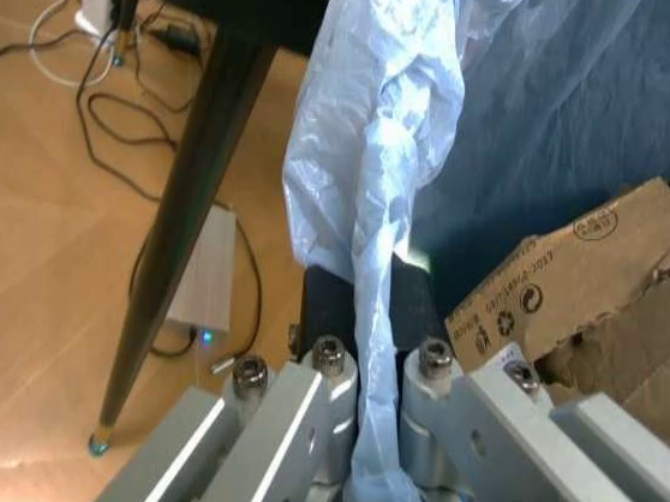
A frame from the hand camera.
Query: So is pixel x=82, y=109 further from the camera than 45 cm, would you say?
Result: yes
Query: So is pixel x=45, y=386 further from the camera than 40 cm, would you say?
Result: yes
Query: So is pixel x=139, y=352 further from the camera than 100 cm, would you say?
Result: no
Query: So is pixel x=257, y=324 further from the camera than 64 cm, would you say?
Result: yes
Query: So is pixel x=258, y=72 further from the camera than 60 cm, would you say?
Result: no
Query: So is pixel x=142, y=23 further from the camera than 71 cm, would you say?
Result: yes
